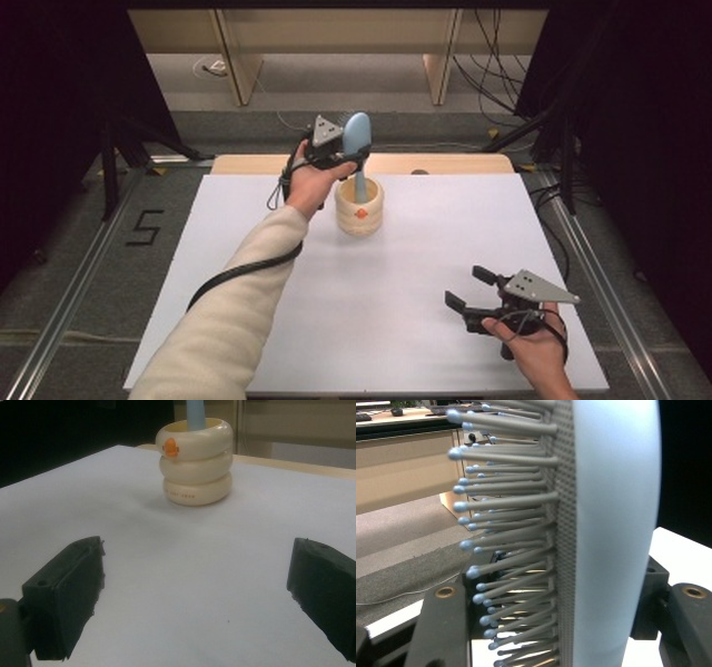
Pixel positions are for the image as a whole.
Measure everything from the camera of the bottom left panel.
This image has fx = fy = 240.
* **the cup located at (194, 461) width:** 9.4 centimetres
